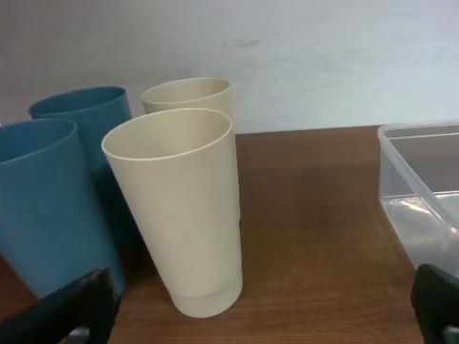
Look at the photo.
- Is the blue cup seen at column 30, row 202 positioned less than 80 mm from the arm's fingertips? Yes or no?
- no
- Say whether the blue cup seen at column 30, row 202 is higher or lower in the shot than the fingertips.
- higher
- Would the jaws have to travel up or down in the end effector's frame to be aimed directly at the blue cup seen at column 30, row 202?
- down
